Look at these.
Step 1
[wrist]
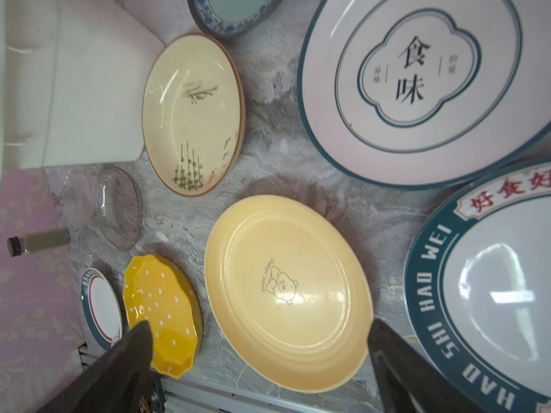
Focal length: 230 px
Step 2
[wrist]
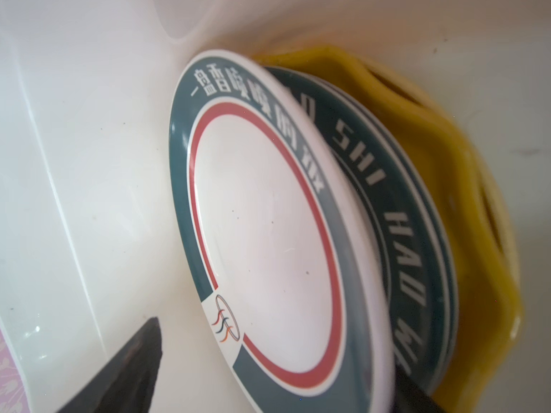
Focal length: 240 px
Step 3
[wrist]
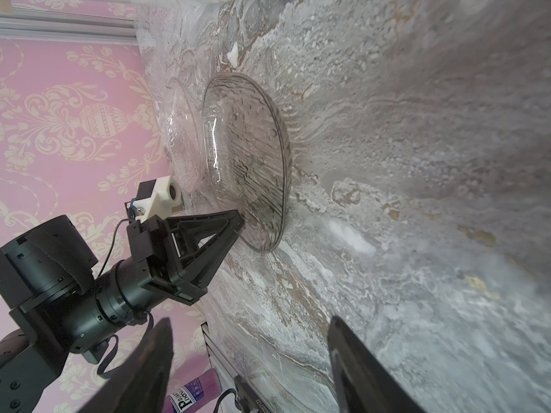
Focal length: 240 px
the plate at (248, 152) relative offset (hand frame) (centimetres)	right by 0.3, up by 1.6 and forward by 16.5
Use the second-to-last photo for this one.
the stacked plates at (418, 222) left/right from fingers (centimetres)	right by 5.2
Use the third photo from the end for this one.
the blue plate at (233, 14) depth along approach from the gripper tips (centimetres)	26.3
